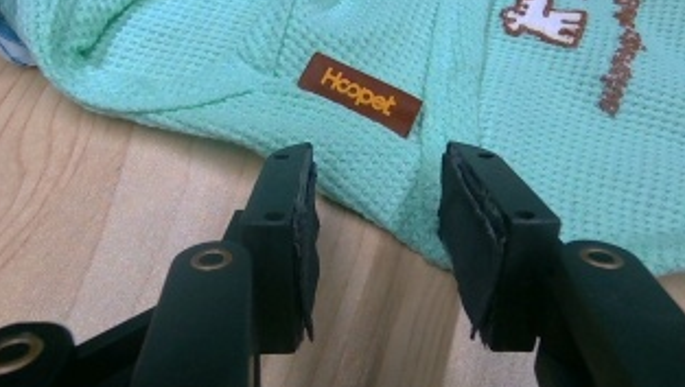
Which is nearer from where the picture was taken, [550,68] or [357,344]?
[357,344]

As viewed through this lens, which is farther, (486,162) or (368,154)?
(368,154)

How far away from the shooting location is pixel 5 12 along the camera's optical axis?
120mm

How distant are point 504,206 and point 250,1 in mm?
104

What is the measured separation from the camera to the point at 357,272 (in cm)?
10.7

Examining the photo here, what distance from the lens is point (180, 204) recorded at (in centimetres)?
11.3

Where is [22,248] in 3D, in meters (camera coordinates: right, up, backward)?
(-0.072, -0.012, -0.106)

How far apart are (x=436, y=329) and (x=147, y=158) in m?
0.080

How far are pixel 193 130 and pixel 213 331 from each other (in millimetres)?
73

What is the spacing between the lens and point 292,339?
7.3 cm

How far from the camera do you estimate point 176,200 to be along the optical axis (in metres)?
0.113

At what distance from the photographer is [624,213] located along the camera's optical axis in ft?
0.352

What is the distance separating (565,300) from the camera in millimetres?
61

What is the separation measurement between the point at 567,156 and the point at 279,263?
79 mm

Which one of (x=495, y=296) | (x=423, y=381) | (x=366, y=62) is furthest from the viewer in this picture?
(x=366, y=62)

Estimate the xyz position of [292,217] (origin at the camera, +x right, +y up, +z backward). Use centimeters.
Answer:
(-0.8, -0.4, -7.2)

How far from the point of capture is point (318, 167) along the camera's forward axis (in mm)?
105

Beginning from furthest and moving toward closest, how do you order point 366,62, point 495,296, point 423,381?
point 366,62 > point 423,381 > point 495,296

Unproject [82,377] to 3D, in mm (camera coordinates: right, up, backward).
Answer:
(-30, -21, -55)

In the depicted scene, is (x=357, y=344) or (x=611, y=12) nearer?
(x=357, y=344)

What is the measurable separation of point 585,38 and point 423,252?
0.085 m

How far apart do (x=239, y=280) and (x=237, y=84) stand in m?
0.068

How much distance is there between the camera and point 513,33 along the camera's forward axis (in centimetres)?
13.9
